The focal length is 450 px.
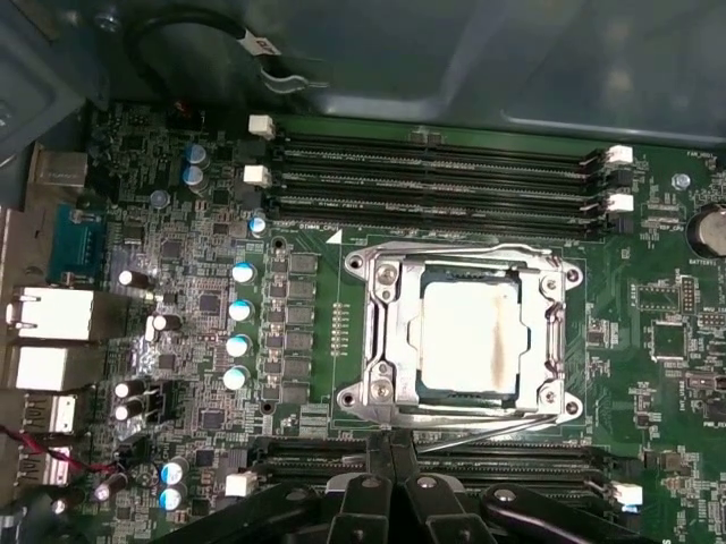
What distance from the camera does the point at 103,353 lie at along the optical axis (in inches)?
6.89

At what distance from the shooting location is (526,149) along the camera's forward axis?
199mm

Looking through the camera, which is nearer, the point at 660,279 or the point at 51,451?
the point at 51,451

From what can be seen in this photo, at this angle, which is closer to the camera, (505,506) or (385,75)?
(505,506)

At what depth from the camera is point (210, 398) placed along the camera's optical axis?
17.9 centimetres

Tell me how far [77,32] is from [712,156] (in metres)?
0.260

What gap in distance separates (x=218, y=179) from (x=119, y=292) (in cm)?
6.1

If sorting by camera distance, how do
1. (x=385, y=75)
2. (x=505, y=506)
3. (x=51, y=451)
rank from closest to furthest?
(x=505, y=506)
(x=51, y=451)
(x=385, y=75)

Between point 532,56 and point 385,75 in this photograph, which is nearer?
point 532,56

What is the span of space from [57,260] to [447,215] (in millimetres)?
156

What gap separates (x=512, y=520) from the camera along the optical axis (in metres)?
0.099

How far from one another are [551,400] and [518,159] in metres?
0.103

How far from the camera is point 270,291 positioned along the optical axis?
0.184 m

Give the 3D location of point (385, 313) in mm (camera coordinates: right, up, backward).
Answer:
(10, -14, -183)

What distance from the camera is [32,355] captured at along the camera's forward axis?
149 mm

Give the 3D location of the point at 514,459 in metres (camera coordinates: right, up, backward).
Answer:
(0.063, -0.075, -0.183)

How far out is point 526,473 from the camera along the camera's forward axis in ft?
0.599

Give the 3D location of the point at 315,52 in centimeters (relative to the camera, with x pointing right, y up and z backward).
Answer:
(-1.6, 8.0, -15.8)

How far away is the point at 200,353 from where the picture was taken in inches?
7.12

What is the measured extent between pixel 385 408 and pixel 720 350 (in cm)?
15.3

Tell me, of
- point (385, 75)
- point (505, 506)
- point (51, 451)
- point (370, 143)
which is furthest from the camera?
point (370, 143)

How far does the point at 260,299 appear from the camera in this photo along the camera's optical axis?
0.185m

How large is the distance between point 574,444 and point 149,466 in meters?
0.174
